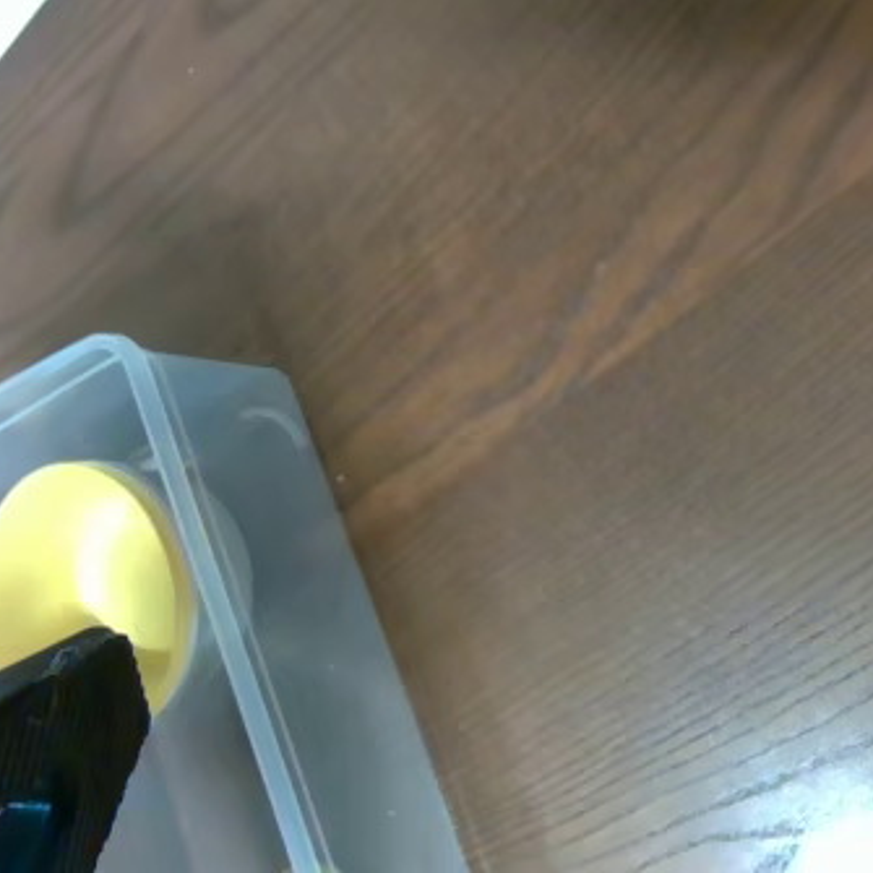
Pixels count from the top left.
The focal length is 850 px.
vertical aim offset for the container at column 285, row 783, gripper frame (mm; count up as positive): -154
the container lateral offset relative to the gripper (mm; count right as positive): -81
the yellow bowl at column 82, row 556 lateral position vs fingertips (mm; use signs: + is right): -194
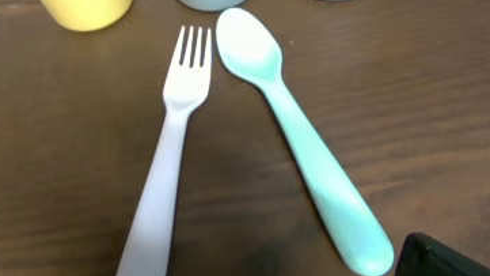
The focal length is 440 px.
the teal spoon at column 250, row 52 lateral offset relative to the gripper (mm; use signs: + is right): +41
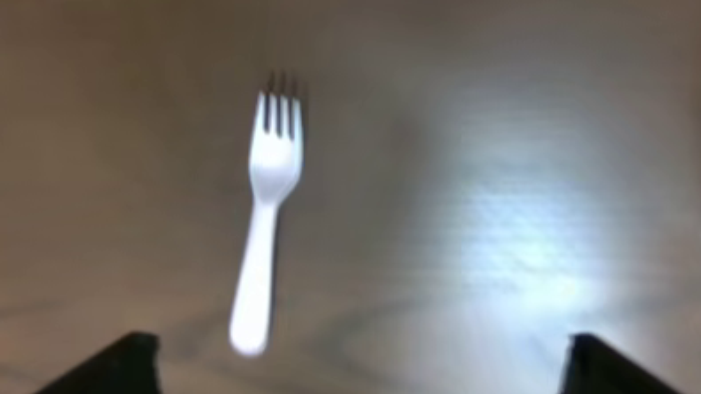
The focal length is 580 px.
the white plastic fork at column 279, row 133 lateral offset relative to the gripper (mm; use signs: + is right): -35
